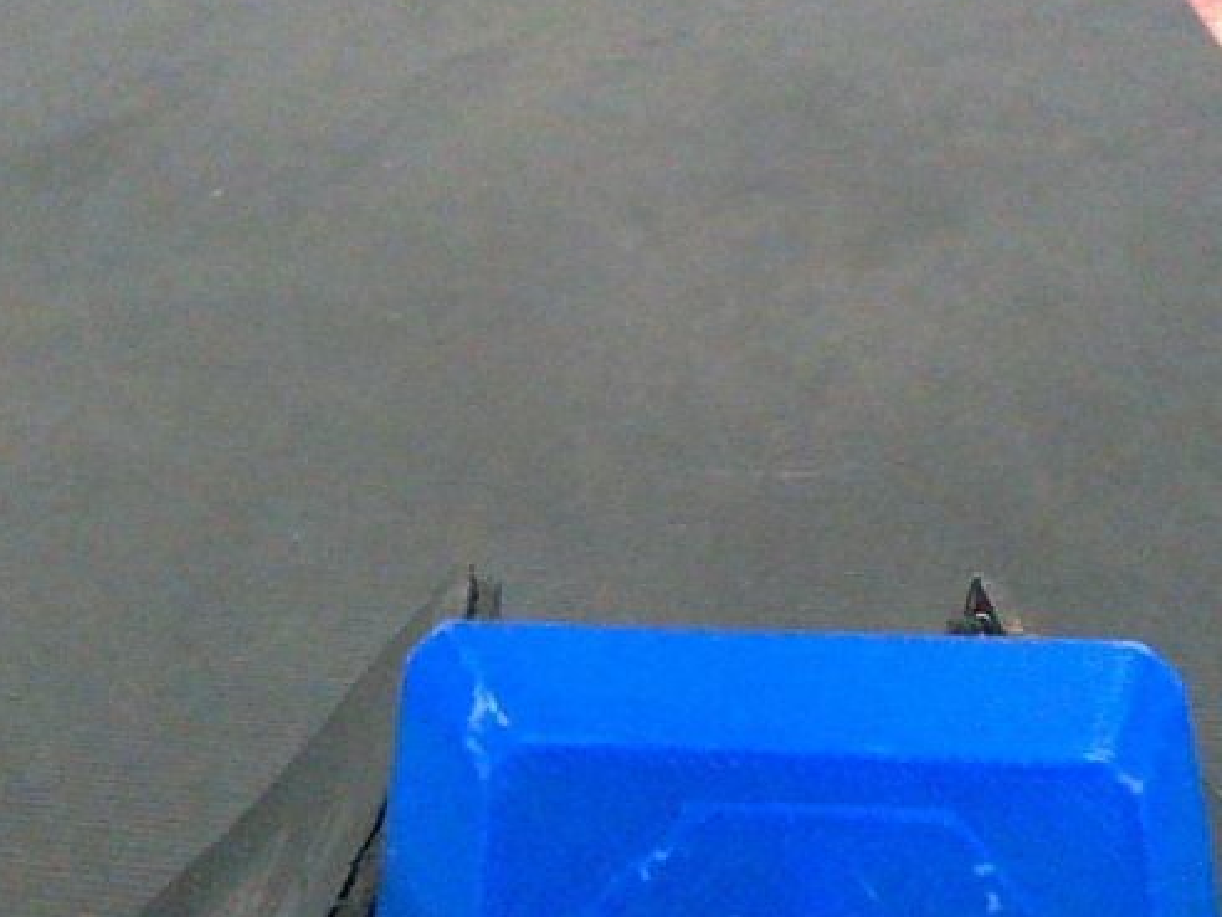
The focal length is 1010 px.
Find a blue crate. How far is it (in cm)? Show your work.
Pixel: (602, 774)
Opposite edges: (393, 772), (1195, 772)
Apparent span = 1195 - 393 = 802 px
Real span: about 4.8 cm
Depth = focal length * real span / apparent span = 1010 * 4.8 / 802 = 6.0 cm
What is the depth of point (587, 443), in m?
0.417
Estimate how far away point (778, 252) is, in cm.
51.2
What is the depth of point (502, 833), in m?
0.055
